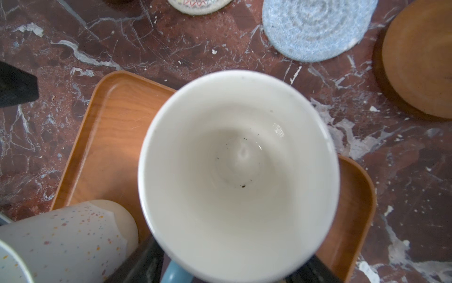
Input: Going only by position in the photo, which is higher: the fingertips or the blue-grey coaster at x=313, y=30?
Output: the blue-grey coaster at x=313, y=30
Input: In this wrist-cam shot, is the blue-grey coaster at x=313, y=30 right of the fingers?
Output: yep
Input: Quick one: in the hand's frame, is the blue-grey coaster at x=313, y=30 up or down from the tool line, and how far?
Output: 11.0 centimetres up
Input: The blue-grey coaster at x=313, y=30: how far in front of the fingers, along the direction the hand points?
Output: 12.9 centimetres
